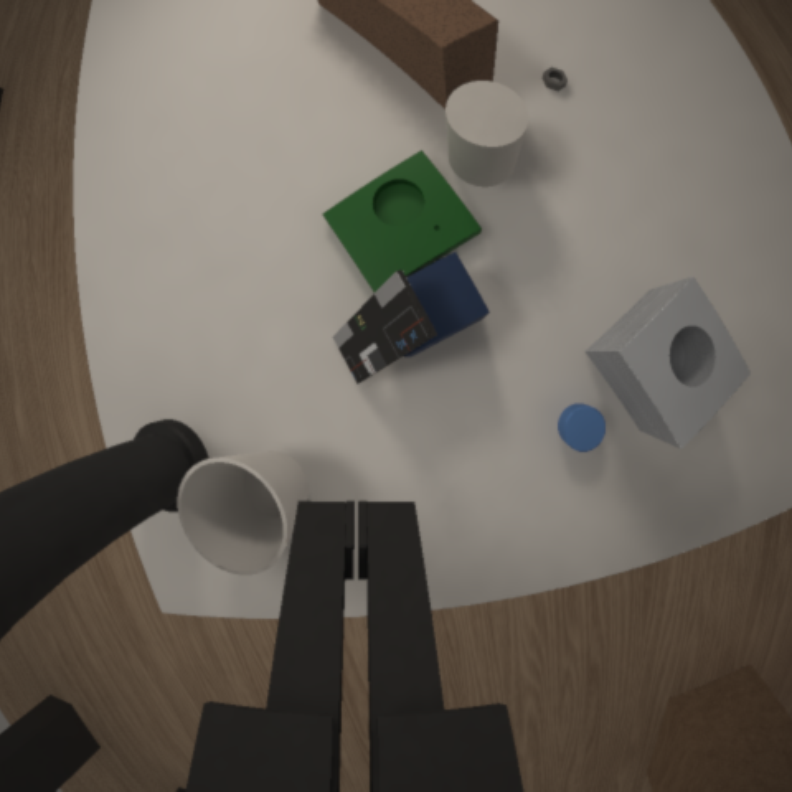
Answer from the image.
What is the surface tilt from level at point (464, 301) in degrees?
0°

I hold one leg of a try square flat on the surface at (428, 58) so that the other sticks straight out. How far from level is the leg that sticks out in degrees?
0°

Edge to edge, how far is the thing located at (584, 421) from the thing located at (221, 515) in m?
0.20 metres

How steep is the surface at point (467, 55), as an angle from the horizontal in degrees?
90°

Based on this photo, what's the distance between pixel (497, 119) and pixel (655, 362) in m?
0.19 metres

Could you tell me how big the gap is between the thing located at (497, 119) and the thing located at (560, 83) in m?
0.07 metres

